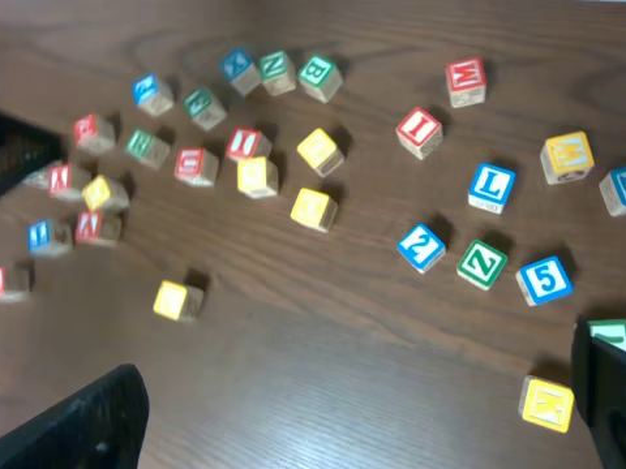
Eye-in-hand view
> With the yellow cube located at column 545, row 408 as the fixed target, is the blue-lettered cube located at column 541, row 278 moved down or up in the image?
down
> Is the width of the blue-lettered cube located at column 541, row 278 greater than 2 in? True or false?
false
> For the yellow cube located at column 545, row 408 to end up horizontally centred in the image, which way sideways does it need to move?
left
